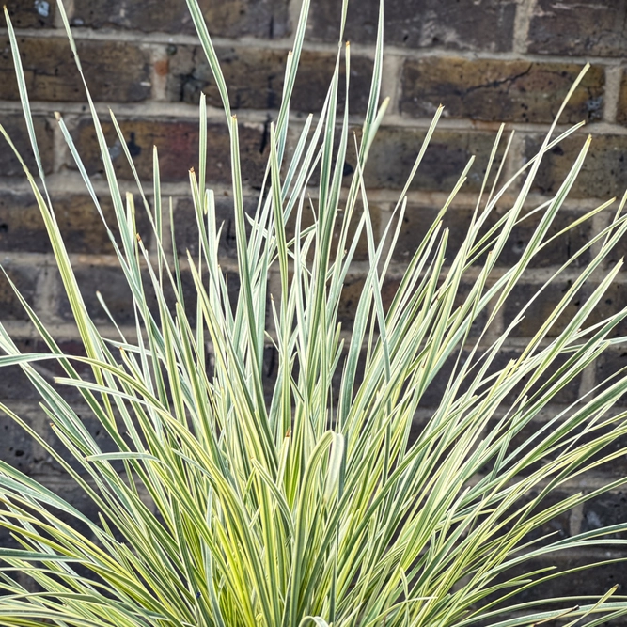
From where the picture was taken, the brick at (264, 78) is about 115 cm away.
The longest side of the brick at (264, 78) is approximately 21 cm.
